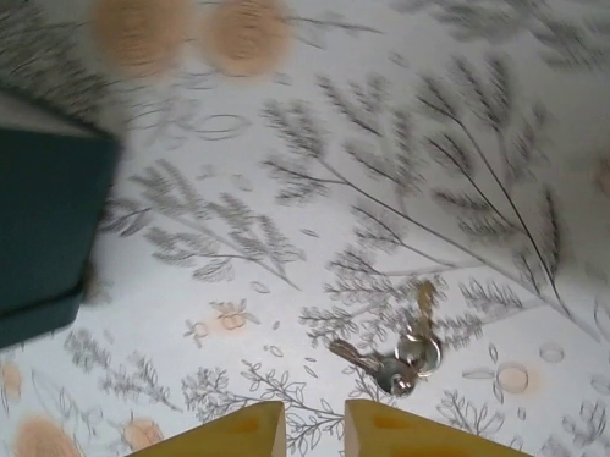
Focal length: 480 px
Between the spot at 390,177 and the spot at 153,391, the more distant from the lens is the spot at 153,391.
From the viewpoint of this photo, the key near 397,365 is 6.1in away.
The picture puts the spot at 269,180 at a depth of 6.4in.
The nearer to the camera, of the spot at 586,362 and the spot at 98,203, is the spot at 586,362.
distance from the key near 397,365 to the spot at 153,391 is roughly 3.9in
